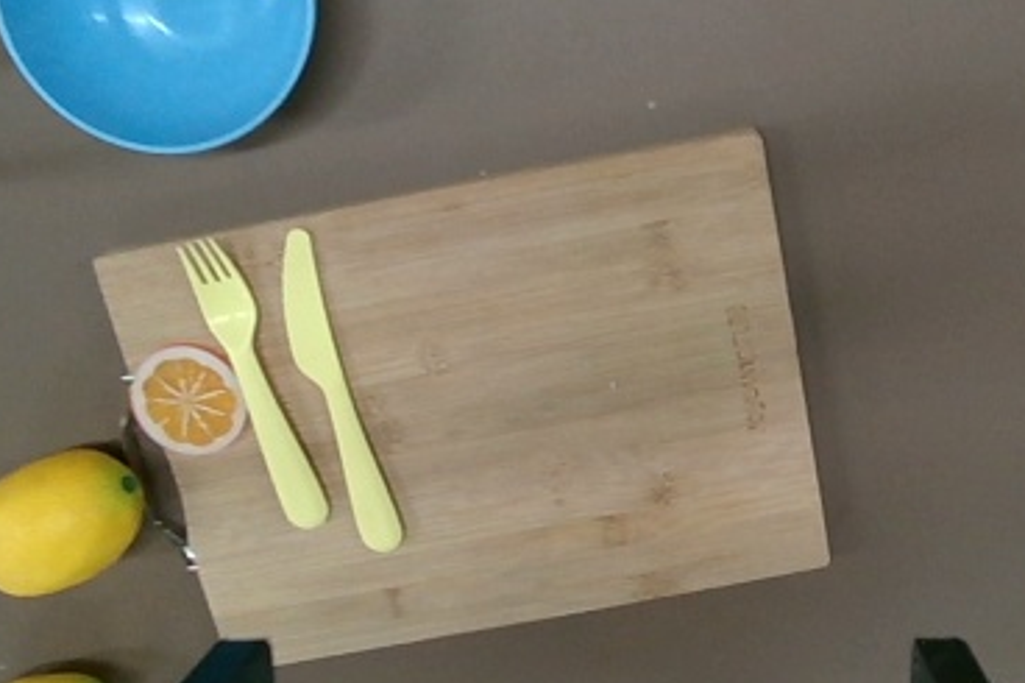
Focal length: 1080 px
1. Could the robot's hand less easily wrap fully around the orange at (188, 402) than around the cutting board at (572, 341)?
no
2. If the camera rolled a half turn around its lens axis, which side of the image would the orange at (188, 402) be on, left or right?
right
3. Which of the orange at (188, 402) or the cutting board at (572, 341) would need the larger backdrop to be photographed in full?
the cutting board
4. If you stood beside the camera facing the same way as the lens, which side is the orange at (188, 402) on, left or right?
left
